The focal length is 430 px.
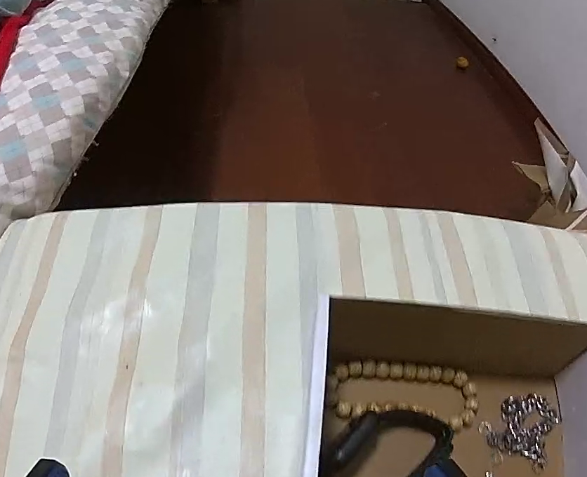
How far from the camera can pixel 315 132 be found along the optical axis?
3.739 ft

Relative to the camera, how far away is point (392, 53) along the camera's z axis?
4.955 feet

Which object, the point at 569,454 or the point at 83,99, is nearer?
the point at 569,454

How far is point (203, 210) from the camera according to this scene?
1.060ft

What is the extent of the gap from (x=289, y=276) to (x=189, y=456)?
0.436 ft

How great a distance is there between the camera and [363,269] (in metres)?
0.293

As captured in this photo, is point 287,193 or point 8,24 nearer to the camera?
point 8,24

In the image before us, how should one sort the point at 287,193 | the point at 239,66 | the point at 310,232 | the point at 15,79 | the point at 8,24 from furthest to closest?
the point at 239,66 > the point at 287,193 > the point at 8,24 > the point at 15,79 > the point at 310,232

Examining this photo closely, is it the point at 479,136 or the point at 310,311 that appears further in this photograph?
the point at 479,136

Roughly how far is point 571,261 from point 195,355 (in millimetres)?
307

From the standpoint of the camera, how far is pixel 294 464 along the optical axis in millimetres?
208

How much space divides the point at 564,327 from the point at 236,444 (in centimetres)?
19.3

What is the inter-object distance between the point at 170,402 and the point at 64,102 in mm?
386

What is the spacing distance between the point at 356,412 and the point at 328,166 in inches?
34.46

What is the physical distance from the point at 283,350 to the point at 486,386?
0.131m

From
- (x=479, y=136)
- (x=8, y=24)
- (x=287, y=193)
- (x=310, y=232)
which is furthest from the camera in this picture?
(x=479, y=136)

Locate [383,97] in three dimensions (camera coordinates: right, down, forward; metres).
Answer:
(0.281, -0.448, 1.283)

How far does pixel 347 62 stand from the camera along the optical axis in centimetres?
142.9

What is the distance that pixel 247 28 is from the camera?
161.3cm

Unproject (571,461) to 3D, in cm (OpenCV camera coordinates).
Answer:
(17.9, 12.3, 20.0)

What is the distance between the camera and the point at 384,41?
1.584m

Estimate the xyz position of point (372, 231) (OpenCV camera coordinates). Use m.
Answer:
(0.058, -0.007, 0.316)

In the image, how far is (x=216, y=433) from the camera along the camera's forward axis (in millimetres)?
217
